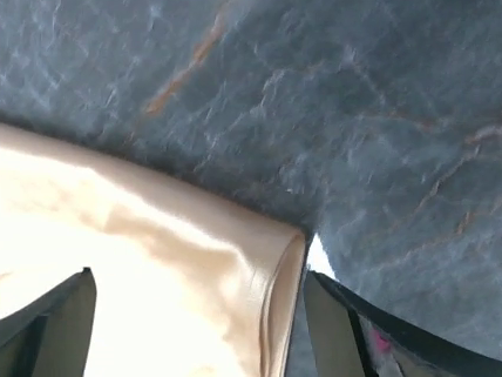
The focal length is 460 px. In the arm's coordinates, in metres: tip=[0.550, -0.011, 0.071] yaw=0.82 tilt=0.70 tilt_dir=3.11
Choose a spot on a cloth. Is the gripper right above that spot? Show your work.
Cloth: pixel (21, 208)
Spot straight below the gripper: (249, 239)
Offset right in the image ≈ -0.142 m
Offset up in the image ≈ -0.013 m, after correcting for the viewing angle (in raw pixels, the point is above the landing spot)
Image right, in the arm's axes = (cos(yaw), sin(yaw)) = (cos(0.82), sin(0.82)) = (0.682, 0.731)
Image up, in the arm's axes = (-sin(yaw), cos(yaw)) = (-0.731, 0.682)
Move = offset right · image right + offset up · image up = -0.142 · (0.682, 0.731) + (-0.013) · (-0.731, 0.682) = (-0.087, -0.113) m
New position = tip + move = (0.550, -0.011) + (-0.087, -0.113) = (0.463, -0.124) m
Distance to move = √((-0.087)² + (-0.113)²) = 0.143 m
Lined up (within 0.02 m)? 0.143 ≥ 0.02, so no
